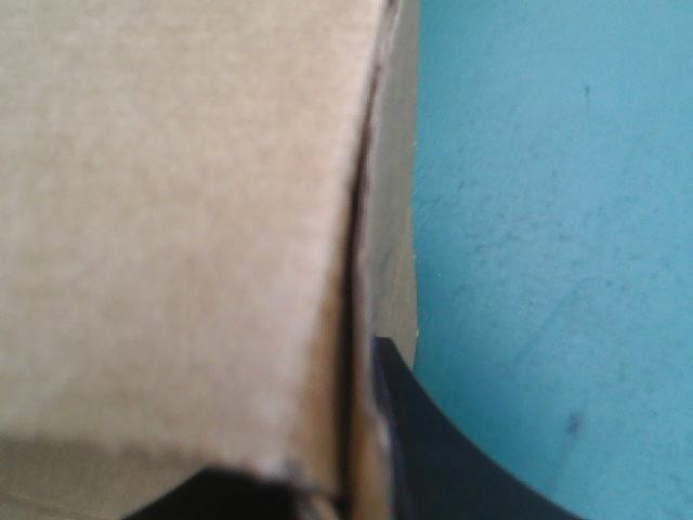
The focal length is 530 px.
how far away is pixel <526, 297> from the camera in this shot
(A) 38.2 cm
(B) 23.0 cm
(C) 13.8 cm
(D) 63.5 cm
B

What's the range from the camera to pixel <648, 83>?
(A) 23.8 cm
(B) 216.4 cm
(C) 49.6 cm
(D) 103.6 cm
A

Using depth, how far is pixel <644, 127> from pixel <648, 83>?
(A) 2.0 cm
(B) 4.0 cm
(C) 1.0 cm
A

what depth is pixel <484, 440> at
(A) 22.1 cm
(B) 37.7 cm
A

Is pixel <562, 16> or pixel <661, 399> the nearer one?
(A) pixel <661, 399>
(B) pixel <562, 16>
A

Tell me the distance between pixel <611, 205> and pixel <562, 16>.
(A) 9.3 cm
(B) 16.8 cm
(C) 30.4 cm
A

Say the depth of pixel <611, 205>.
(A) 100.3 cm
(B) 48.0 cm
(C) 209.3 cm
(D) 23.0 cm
D

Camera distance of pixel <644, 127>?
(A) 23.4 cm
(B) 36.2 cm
A

